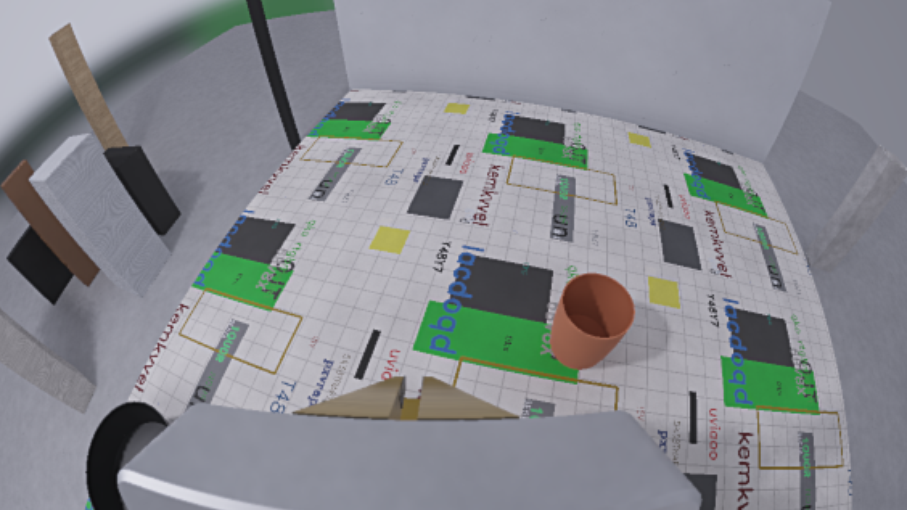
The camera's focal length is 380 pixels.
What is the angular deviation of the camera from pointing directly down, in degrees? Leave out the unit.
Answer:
40
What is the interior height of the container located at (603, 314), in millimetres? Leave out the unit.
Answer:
51
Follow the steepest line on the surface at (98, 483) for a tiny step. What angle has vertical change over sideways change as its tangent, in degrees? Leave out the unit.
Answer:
72
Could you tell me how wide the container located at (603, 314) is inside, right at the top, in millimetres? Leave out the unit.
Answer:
51
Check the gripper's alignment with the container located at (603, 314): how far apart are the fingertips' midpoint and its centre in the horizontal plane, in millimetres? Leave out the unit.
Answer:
135
